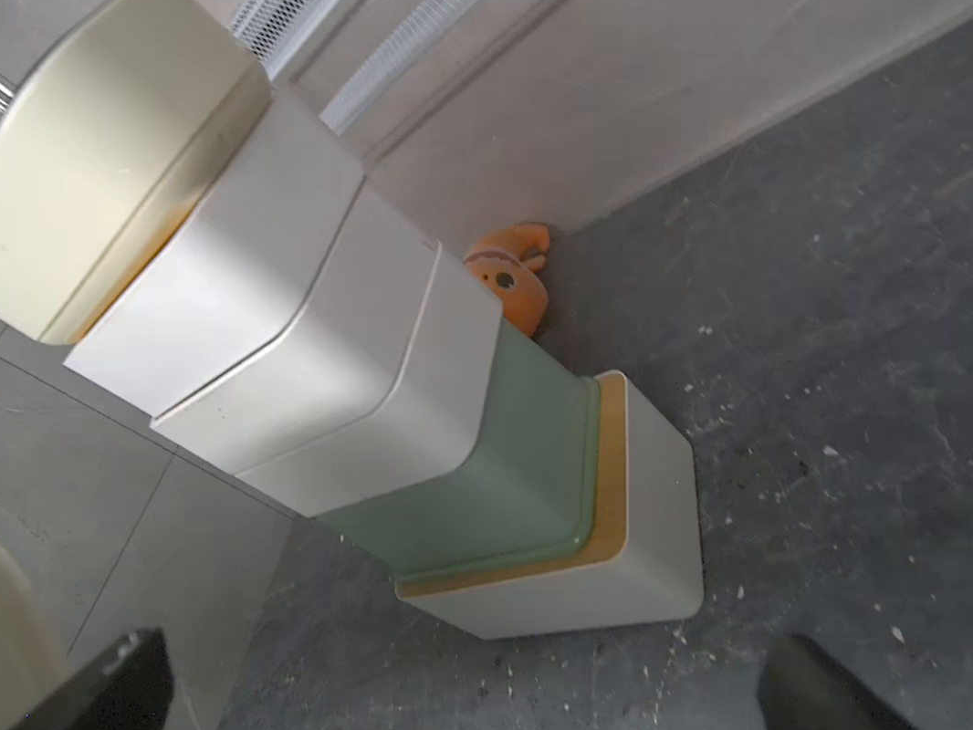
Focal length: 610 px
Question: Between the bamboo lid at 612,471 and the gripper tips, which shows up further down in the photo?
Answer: The gripper tips are further down in the photo.

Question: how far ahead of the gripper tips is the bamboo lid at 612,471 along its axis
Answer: To be level with the bamboo lid at 612,471, the gripper must still advance 24.2 cm.

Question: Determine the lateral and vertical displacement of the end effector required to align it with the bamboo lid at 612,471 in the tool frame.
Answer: Aligning the claw with the bamboo lid at 612,471 in gripper coordinates takes 8.5 cm right and 16.9 cm down.

